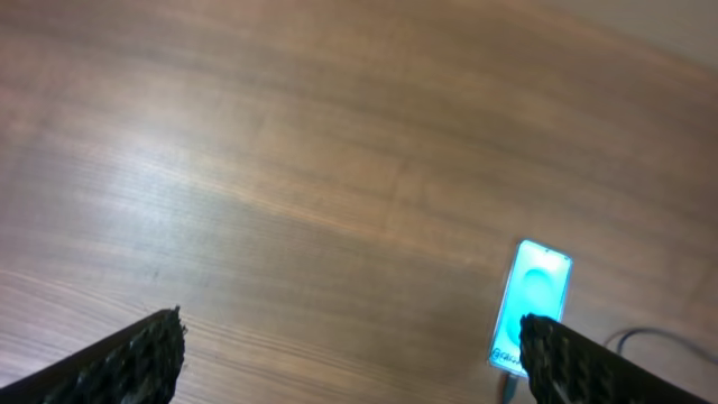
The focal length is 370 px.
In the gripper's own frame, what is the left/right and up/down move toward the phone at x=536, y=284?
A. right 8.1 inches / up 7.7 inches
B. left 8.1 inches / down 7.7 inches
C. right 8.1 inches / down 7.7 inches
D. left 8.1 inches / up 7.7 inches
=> C.
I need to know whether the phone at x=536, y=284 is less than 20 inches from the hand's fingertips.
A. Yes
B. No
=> A.
